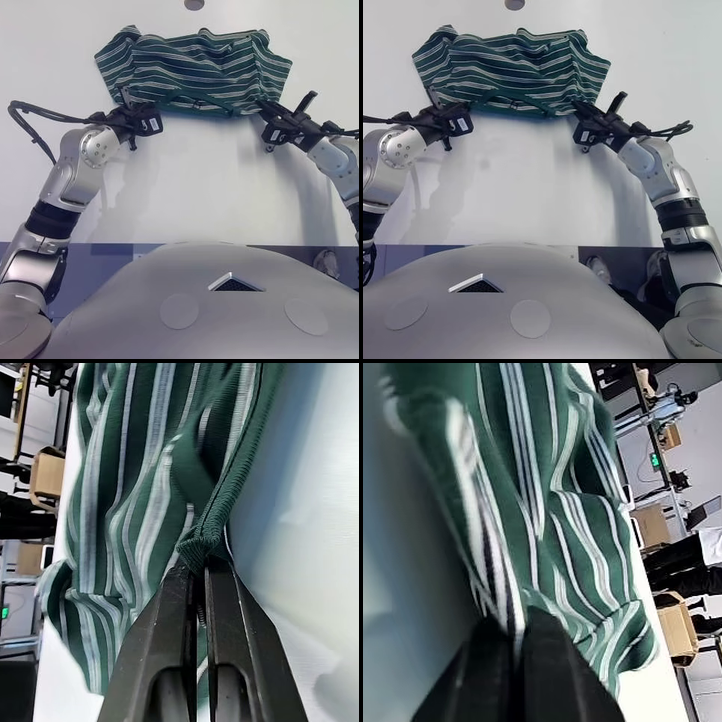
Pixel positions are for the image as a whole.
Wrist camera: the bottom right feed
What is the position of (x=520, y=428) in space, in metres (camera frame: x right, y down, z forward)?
(-0.009, -0.044, 0.136)

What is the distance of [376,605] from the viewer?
95mm

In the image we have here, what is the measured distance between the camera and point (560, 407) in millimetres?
152

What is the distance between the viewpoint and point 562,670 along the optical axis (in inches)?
2.54

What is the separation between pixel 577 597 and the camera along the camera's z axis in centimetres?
16.0

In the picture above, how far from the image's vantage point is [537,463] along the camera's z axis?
13.8cm

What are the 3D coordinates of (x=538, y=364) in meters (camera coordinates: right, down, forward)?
(-0.002, -0.074, 0.149)

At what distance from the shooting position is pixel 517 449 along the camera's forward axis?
0.13m

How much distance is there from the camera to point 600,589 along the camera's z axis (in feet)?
0.57

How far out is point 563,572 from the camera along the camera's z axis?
0.512 feet

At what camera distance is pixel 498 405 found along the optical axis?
13.4 cm
